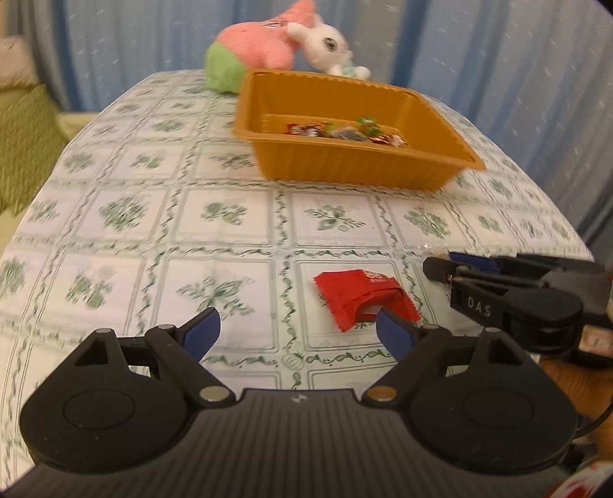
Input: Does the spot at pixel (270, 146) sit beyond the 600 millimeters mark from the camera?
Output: No
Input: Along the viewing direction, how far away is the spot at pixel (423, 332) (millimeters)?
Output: 93
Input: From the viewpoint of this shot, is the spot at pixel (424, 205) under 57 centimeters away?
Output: Yes
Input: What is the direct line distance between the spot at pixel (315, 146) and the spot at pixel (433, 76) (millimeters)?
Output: 721
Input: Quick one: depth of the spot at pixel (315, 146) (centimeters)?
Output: 24.2
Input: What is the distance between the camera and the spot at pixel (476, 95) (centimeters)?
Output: 71.1
